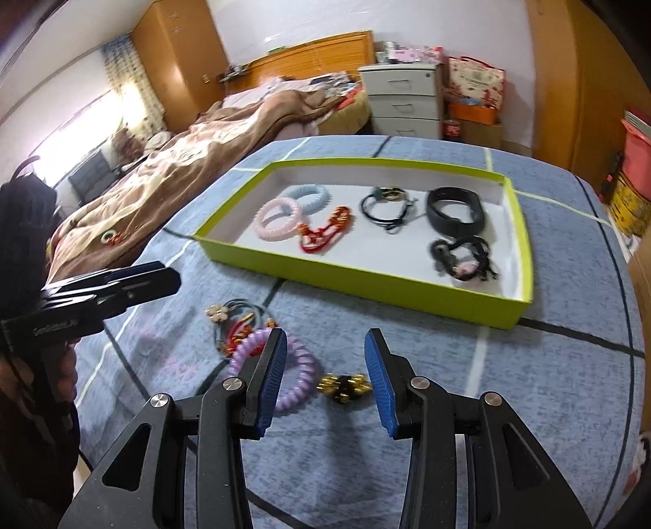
Locate a purple coil and estimate the distance from the camera (centimeters). It may not be in the frame, in which case answer "missing".
(299, 379), 14.4 centimetres
Checking: how far is the point at (484, 291) from my camera right now (centimeters)? Leave out the unit.
14.8
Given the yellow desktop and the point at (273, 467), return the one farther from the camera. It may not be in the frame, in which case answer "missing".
missing
How much distance separates the camera from the tray at (407, 285) (centimeters)? Leave out the unit. It may not be in the frame, in which case answer "missing".
13.7
